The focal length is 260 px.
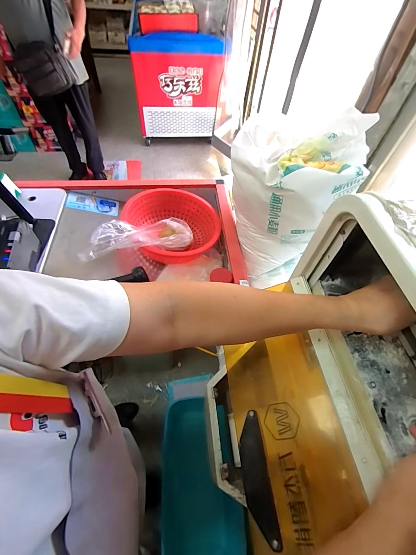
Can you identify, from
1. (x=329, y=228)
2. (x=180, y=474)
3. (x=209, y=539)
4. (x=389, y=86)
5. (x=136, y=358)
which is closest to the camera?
(x=329, y=228)

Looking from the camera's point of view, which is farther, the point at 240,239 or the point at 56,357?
the point at 240,239

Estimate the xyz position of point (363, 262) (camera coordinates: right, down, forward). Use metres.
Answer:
(0.262, -0.025, 0.431)

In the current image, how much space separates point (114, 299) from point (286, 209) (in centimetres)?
50.9

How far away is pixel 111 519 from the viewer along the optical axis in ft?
0.80

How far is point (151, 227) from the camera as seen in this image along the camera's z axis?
779mm

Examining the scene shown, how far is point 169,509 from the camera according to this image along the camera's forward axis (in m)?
0.96

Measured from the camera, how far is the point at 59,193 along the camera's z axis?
909 millimetres

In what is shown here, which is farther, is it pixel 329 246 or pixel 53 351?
pixel 329 246

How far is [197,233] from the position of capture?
1.03m

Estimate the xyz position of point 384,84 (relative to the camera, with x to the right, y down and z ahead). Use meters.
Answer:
(0.498, -0.545, 0.722)

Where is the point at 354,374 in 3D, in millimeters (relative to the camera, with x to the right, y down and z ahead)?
(190, 125, 331)

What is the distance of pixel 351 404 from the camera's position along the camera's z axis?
318 mm

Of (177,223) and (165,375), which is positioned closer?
(177,223)

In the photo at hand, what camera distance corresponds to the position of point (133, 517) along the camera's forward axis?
263 millimetres

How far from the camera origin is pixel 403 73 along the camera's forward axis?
2.235ft

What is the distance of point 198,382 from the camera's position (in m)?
1.24

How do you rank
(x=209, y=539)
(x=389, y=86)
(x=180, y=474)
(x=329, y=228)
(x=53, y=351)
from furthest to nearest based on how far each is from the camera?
(x=180, y=474) > (x=209, y=539) > (x=389, y=86) > (x=329, y=228) > (x=53, y=351)

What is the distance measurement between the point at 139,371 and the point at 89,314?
1.24 metres

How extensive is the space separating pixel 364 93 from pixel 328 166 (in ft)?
1.39

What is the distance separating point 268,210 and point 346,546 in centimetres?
58.8

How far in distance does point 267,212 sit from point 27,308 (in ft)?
1.90

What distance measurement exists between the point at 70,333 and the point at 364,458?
0.34 meters
